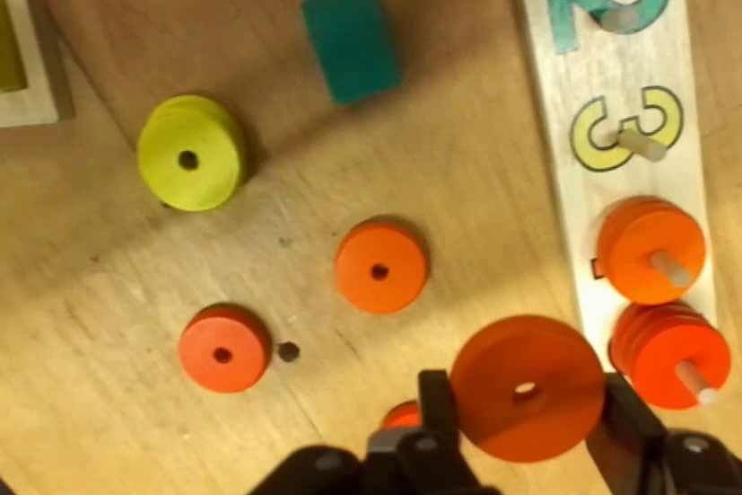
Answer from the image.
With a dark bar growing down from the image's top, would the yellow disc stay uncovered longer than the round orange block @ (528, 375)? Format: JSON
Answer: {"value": "no"}
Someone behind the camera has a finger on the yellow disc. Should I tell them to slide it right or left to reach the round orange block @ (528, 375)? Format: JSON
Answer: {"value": "right"}
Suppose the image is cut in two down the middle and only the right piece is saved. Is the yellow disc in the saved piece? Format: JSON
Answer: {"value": "no"}
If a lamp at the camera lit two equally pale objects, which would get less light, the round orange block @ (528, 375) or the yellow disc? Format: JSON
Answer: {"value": "the yellow disc"}
